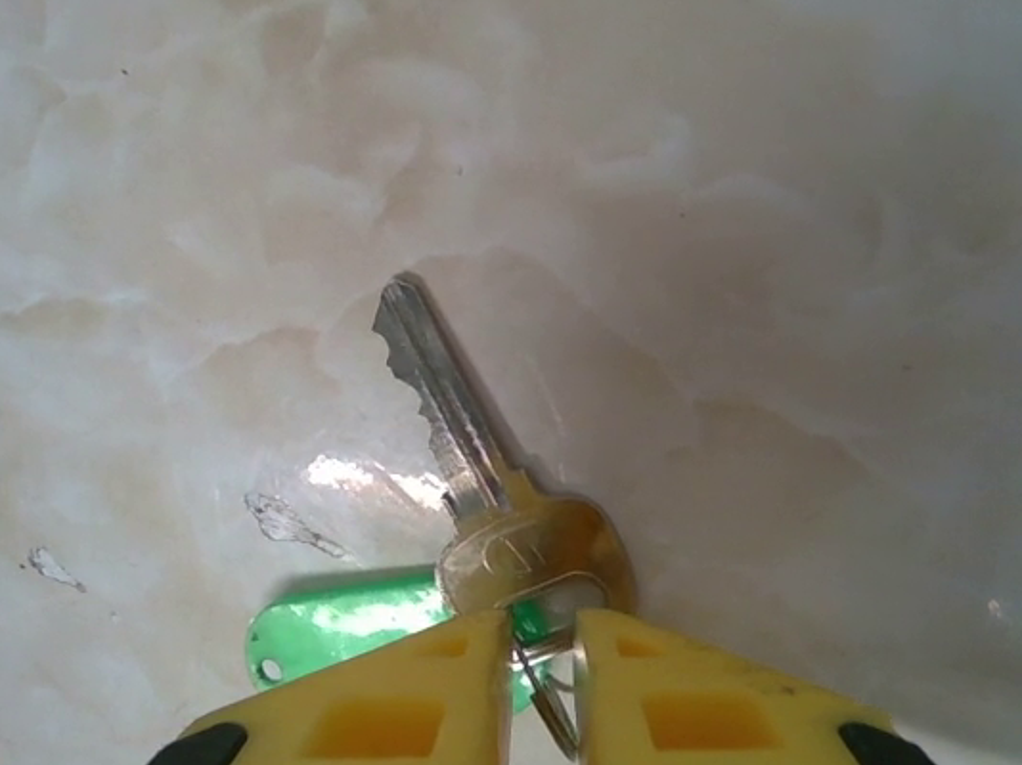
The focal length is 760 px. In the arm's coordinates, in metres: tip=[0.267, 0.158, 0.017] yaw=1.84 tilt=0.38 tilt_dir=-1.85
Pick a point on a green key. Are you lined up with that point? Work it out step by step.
Green key: pixel (466, 448)
Spot straight below the gripper: (558, 619)
Gap right in the picture ≈ -0.014 m
Gap up in the picture ≈ 0.021 m
Picture right, in the arm's axes = (cos(yaw), sin(yaw)) = (cos(1.84), sin(1.84)) = (-0.266, 0.964)
Picture up, in the arm's axes = (-sin(yaw), cos(yaw)) = (-0.964, -0.266)
Move = gap right × picture right + gap up × picture up = -0.014 × (-0.266, 0.964) + 0.021 × (-0.964, -0.266) = (-0.017, -0.019) m
Goal = tip + move = (0.267, 0.158) + (-0.017, -0.019) = (0.250, 0.139) m
Distance to move = √((-0.017)² + (-0.019)²) = 0.025 m
Lined up (within 0.02 m)? 0.025 ≥ 0.02, so no
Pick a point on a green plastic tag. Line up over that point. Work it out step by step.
Green plastic tag: pixel (339, 635)
Spot straight below the gripper: (558, 619)
Gap right in the picture ≈ -0.034 m
Gap up in the picture ≈ -0.010 m
Picture right, in the arm's axes = (cos(yaw), sin(yaw)) = (cos(1.84), sin(1.84)) = (-0.266, 0.964)
Picture up, in the arm's axes = (-sin(yaw), cos(yaw)) = (-0.964, -0.266)
Move = gap right × picture right + gap up × picture up = -0.034 × (-0.266, 0.964) + (-0.010) × (-0.964, -0.266) = (0.019, -0.030) m
Goal = tip + move = (0.267, 0.158) + (0.019, -0.030) = (0.286, 0.128) m
Distance to move = √(0.019² + (-0.030)²) = 0.036 m
Lined up before moving (within 0.02 m)? 0.036 ≥ 0.02, so no
